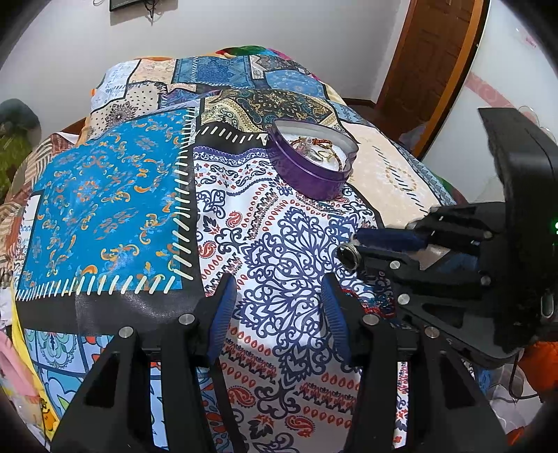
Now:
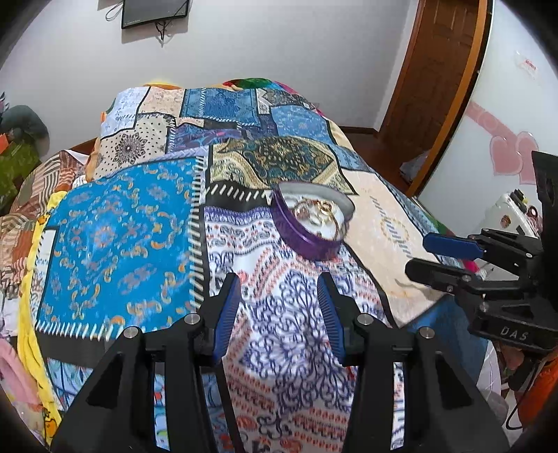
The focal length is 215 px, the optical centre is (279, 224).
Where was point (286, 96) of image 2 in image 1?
[280, 61]
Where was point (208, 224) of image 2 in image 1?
[197, 162]
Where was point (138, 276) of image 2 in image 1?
[117, 220]
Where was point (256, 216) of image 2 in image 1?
[250, 156]
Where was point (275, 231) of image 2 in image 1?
[272, 169]
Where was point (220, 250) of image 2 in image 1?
[210, 188]
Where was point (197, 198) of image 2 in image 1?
[186, 140]
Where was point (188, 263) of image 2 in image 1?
[173, 204]
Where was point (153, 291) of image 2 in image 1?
[132, 233]
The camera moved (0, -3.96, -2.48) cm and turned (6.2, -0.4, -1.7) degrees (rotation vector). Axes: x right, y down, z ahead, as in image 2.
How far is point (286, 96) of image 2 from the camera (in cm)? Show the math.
In image 1: (280, 61)
Lens distortion: too large to triangulate
Estimated depth ≈ 67.9 cm
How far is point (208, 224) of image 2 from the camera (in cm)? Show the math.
In image 1: (197, 162)
Lens distortion: too large to triangulate
Estimated depth ≈ 21.7 cm
